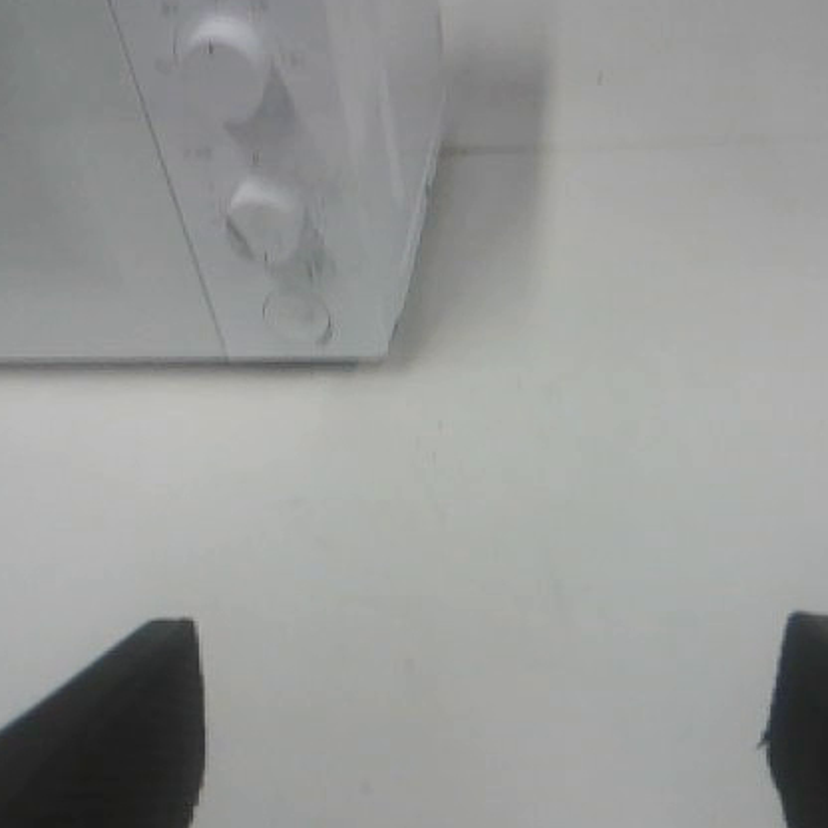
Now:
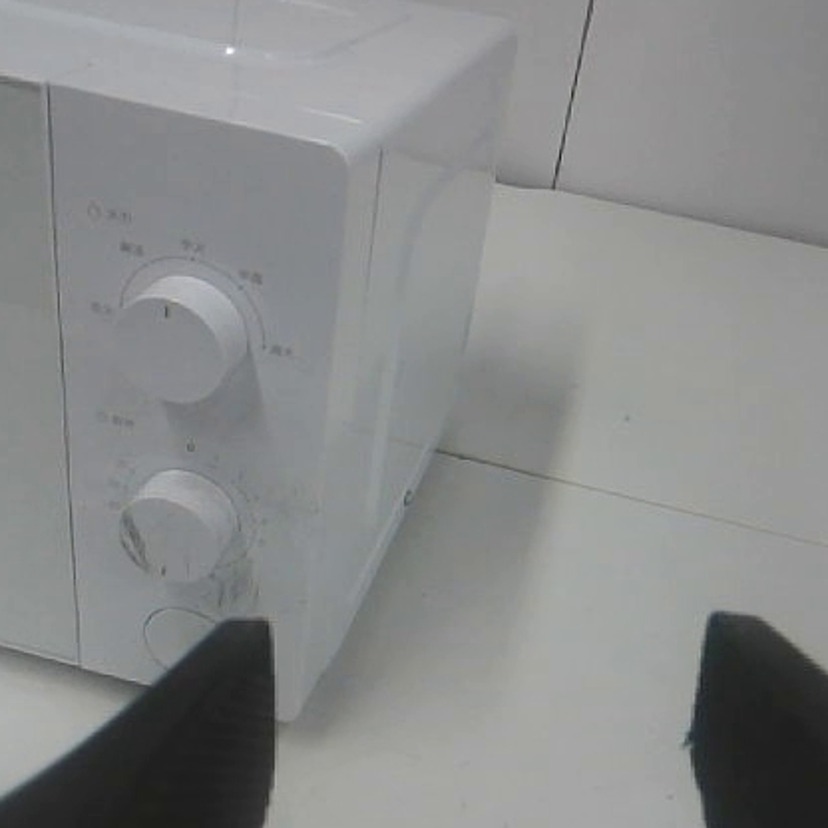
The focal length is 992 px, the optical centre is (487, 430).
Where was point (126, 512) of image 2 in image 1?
[228, 219]
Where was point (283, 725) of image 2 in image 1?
[376, 366]
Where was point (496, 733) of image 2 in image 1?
[537, 334]
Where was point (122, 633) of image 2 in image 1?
[248, 321]
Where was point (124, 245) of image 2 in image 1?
[164, 10]
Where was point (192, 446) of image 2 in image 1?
[256, 157]
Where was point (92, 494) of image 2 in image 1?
[197, 217]
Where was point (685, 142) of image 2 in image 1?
out of view
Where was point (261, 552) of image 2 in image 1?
[328, 227]
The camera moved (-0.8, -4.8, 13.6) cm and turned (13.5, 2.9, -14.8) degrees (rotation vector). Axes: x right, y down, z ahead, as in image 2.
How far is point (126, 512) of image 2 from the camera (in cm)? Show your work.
Match in image 1: (228, 219)
Lens distortion: small
Corrected for the turn = (228, 219) rotated by (-13.5, -2.9, 14.8) degrees = (214, 388)
Shift in y = 388 − 512 = -124 px
Pixels from centre = 388 − 430 = -42 px
Depth = (focal length × move down − pixels from centre × move ahead) ÷ shift = (992 × (-4.8) − (-42) × 13.6) ÷ (-124) = (-4761.6 − (-571.2)) ÷ (-124) = -4190.4 ÷ (-124) = 33.8 cm
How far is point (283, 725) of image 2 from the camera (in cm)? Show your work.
Match in image 1: (376, 366)
Lens distortion: small
Corrected for the turn = (376, 366) rotated by (-13.5, -2.9, 14.8) degrees = (314, 566)
Shift in y = 566 − 725 = -159 px
Pixels from centre = 566 − 430 = 136 px
Depth = (focal length × move down − pixels from centre × move ahead) ÷ shift = (992 × (-4.8) − 136 × 13.6) ÷ (-159) = (-4761.6 − 1849.6) ÷ (-159) = -6611.2 ÷ (-159) = 41.6 cm
